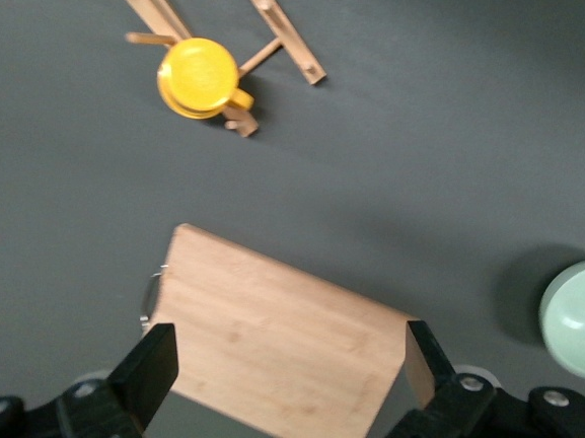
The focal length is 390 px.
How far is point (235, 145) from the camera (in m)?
0.48
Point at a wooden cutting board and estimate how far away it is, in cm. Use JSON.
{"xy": [295, 356], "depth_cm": 51.4}
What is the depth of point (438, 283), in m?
0.48
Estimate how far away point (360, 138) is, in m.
0.46
